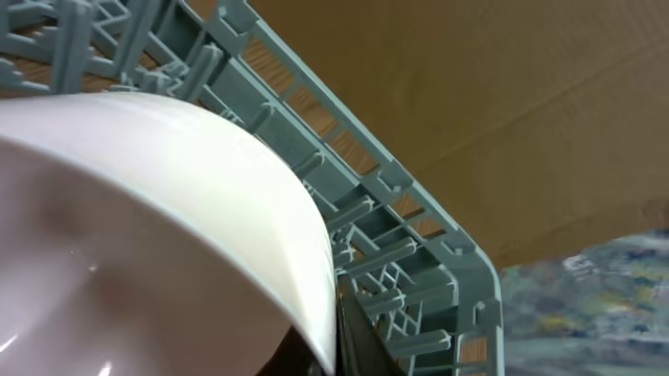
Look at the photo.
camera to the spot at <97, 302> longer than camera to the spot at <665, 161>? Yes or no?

no

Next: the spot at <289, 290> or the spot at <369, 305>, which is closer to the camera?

the spot at <289, 290>

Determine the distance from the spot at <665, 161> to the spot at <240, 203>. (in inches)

approx. 19.0 inches

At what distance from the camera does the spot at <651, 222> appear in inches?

approx. 16.1 inches

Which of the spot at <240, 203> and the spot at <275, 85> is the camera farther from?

the spot at <275, 85>

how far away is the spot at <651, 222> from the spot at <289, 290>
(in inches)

approx. 20.6 inches

